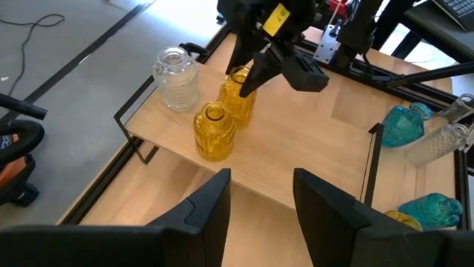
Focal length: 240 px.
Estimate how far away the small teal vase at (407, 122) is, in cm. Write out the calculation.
Physical size ≈ 8.2 cm
Edge pixels: (407, 108), (407, 143)
Size in pixels = 143 - 108 = 35 px
Depth = focal length * physical size / size in pixels = 240 * 8.2 / 35 = 56.2 cm
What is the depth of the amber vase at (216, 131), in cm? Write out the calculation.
Physical size ≈ 5.7 cm
Edge pixels: (194, 131), (235, 131)
Size in pixels = 235 - 194 = 41 px
Depth = focal length * physical size / size in pixels = 240 * 5.7 / 41 = 33.4 cm
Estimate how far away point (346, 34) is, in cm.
62.1
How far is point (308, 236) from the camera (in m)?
0.09
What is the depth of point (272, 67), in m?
0.29
